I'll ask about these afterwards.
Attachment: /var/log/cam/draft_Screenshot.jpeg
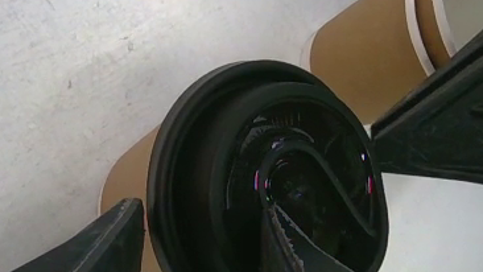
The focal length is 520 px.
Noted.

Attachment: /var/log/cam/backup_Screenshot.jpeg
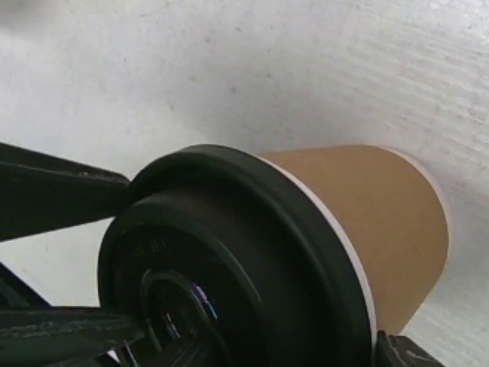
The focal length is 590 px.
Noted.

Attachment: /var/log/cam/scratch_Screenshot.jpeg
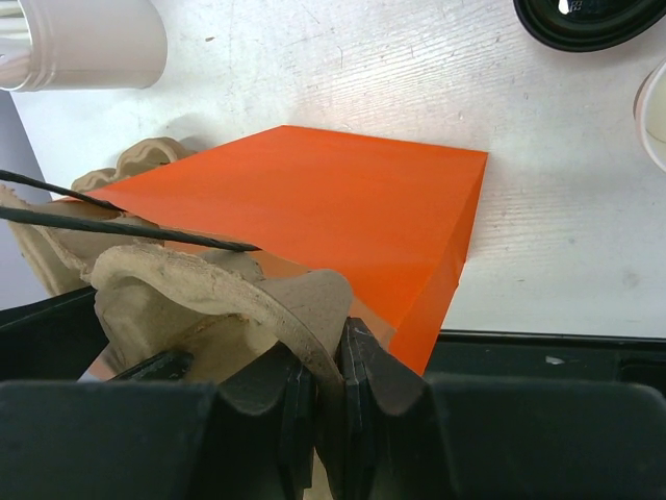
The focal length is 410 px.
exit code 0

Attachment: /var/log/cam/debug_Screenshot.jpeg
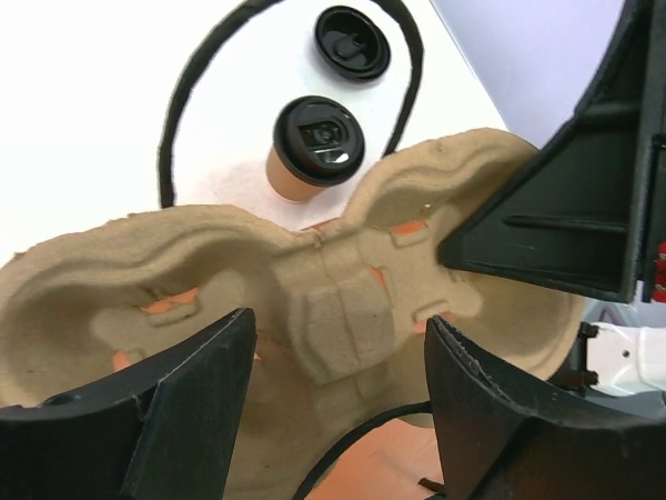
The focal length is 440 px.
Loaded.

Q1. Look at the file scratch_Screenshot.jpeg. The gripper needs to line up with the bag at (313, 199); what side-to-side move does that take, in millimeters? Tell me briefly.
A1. 8 millimeters to the left or so.

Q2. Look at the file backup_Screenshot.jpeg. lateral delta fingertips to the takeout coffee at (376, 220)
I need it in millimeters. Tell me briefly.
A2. 25 millimeters to the right, more or less.

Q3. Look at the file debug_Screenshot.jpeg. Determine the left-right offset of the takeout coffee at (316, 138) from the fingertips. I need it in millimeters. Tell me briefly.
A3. 31 millimeters to the left or so.

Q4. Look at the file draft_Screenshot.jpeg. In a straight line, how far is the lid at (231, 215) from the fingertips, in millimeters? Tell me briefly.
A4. About 10 millimeters.

